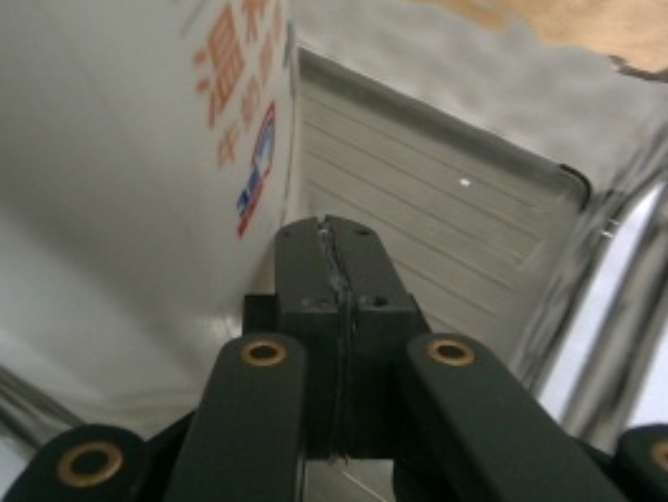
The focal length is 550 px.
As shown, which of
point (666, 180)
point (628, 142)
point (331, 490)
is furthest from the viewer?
point (628, 142)

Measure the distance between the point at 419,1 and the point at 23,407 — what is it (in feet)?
0.551

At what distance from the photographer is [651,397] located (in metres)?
0.160

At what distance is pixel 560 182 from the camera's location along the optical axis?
187 millimetres

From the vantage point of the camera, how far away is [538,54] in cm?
16.3

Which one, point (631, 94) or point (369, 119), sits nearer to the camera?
point (631, 94)

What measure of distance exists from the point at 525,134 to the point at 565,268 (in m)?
0.047

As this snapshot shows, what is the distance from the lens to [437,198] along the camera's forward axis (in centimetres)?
18.4

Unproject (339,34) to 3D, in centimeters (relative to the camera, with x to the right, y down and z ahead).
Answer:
(0.2, -7.8, 19.6)

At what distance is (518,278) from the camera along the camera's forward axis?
0.173m

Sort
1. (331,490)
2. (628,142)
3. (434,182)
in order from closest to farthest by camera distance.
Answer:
1. (331,490)
2. (628,142)
3. (434,182)

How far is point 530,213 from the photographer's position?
0.599ft

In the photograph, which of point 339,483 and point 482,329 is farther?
point 482,329

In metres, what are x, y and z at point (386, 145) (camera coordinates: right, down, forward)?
(0.018, -0.037, 0.192)

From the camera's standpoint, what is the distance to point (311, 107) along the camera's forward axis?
19.8cm

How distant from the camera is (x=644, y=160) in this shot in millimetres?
147

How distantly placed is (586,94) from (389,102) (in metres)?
0.063

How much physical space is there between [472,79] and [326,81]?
0.053 metres

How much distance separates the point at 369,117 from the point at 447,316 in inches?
3.00

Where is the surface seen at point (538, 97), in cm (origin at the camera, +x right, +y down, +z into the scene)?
(6.2, -4.7, 17.4)

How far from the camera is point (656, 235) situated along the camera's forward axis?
10.5cm

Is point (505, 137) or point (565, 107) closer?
point (565, 107)

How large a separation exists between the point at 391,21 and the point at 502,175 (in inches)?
2.46
